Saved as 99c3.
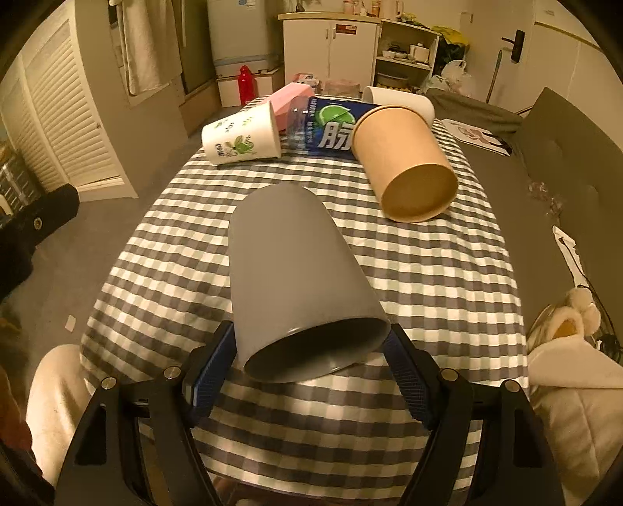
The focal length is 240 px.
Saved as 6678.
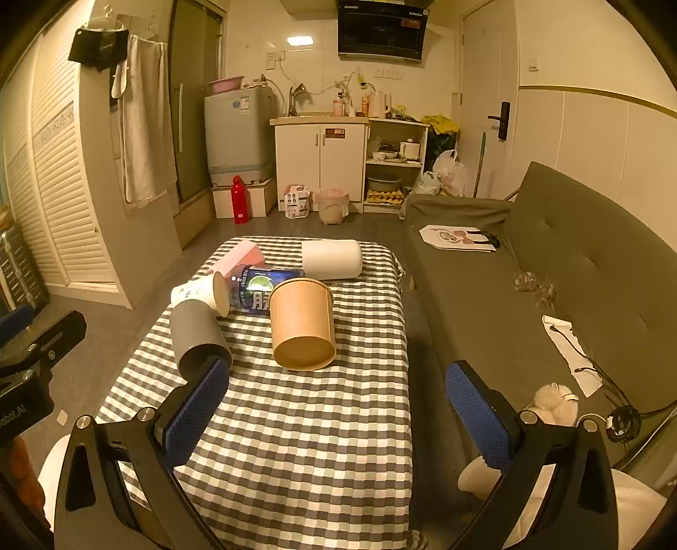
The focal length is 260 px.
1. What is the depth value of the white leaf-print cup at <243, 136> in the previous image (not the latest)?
approximately 22.0 cm
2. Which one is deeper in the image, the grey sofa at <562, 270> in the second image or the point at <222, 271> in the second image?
the grey sofa at <562, 270> in the second image
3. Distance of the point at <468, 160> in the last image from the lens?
approximately 168.8 cm
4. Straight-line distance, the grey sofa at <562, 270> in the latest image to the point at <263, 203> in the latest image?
approximately 201.4 cm
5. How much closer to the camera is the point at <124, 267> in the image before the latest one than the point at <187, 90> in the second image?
107.0 cm
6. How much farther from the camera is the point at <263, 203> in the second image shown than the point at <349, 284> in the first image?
188.9 cm
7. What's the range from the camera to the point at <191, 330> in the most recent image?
approximately 26.7 cm
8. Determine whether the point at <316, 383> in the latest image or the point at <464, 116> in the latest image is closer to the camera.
the point at <316, 383> in the latest image
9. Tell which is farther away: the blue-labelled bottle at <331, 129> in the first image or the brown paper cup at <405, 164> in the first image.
the blue-labelled bottle
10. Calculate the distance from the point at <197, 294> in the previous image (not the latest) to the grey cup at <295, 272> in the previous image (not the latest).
approximately 11.2 cm
